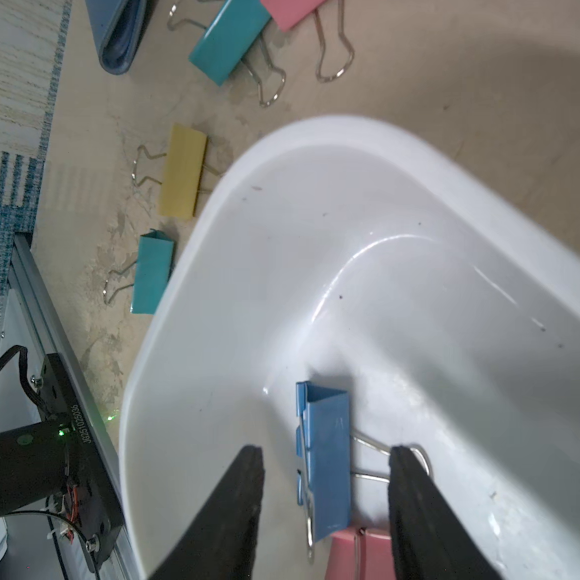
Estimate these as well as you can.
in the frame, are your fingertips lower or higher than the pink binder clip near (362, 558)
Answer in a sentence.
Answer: The fingertips are higher in the frame.
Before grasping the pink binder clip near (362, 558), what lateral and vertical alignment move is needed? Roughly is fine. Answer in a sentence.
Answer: Aiming the tool tip at the pink binder clip near (362, 558) without moving forward requires 0.01 m to the right and 0.06 m down.
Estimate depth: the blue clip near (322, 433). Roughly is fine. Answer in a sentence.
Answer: The blue clip near (322, 433) has a depth from the camera of 0.13 m.
